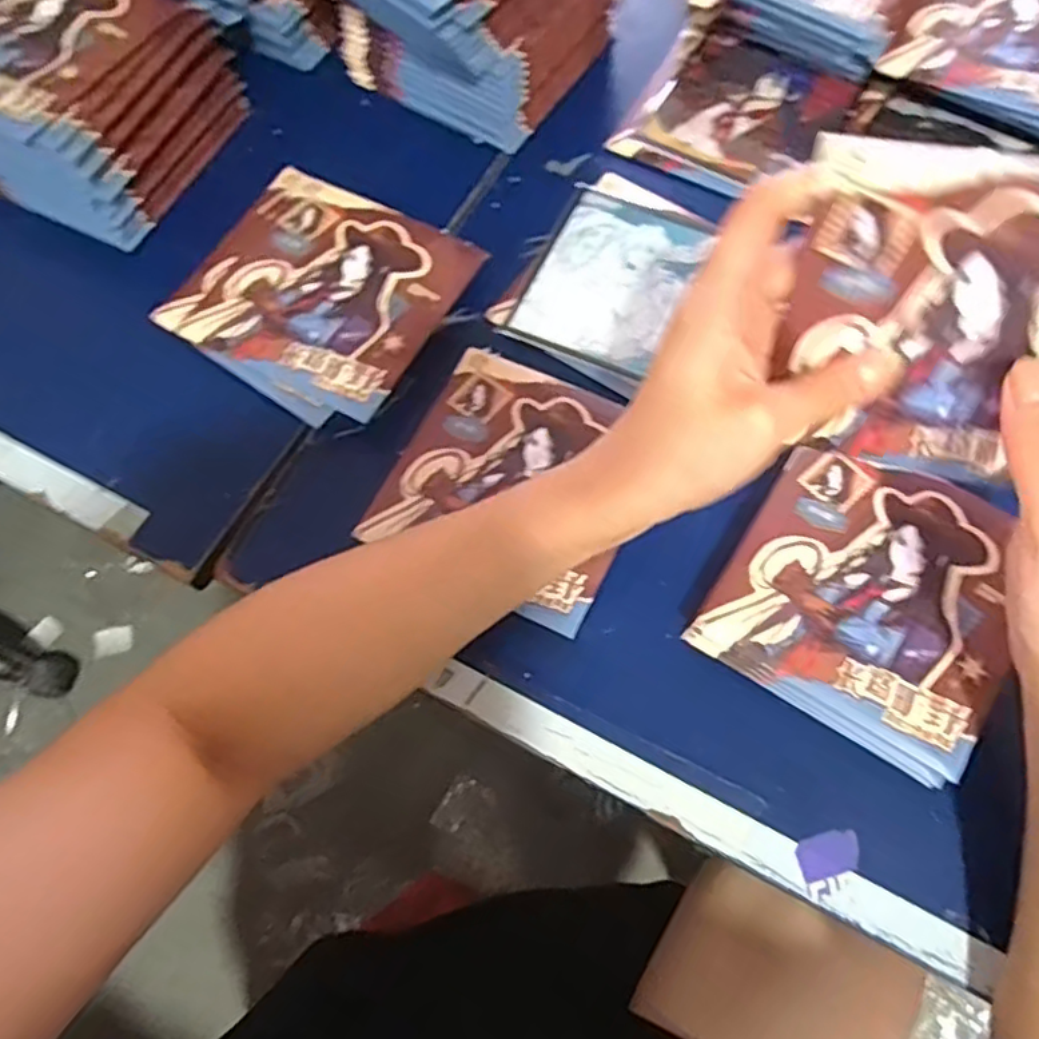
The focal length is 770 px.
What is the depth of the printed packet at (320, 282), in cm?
41.0
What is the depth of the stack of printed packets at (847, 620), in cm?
34.3
